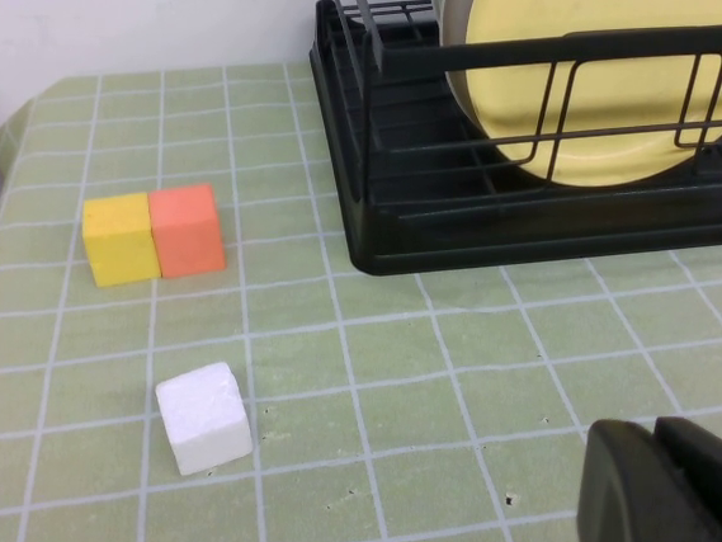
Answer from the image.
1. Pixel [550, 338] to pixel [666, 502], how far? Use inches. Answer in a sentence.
The distance from pixel [550, 338] to pixel [666, 502] is 13 inches.
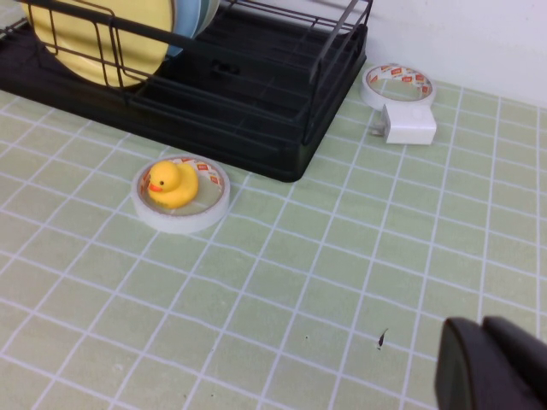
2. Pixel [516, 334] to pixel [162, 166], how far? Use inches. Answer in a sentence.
The distance from pixel [516, 334] to pixel [162, 166] is 17 inches.
